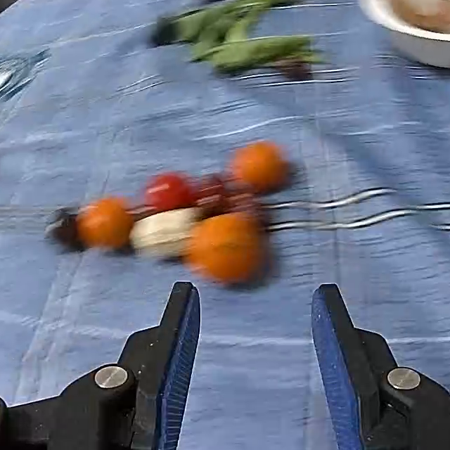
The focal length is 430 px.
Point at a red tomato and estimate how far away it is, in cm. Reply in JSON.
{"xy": [170, 190], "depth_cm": 25.4}
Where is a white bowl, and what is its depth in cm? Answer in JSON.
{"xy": [447, 51], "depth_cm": 30.9}
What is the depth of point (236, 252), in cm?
21.5
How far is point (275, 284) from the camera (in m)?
0.225
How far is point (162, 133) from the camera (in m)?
0.323
